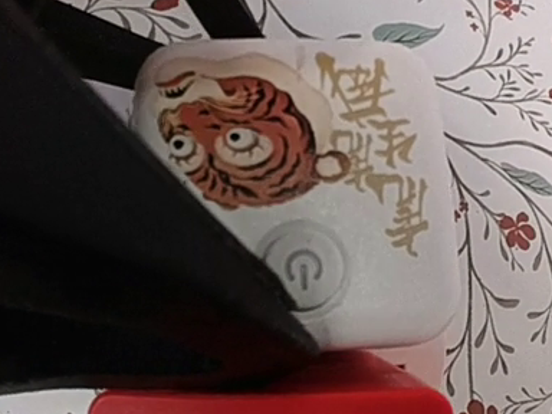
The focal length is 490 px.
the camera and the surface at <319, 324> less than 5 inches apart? Yes.
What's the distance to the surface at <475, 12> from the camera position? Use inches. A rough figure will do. 8
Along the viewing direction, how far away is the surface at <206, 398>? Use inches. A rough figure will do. 3
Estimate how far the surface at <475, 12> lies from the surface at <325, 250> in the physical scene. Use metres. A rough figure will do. 0.17
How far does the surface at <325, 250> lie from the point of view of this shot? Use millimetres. 78
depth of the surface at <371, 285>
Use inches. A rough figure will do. 3
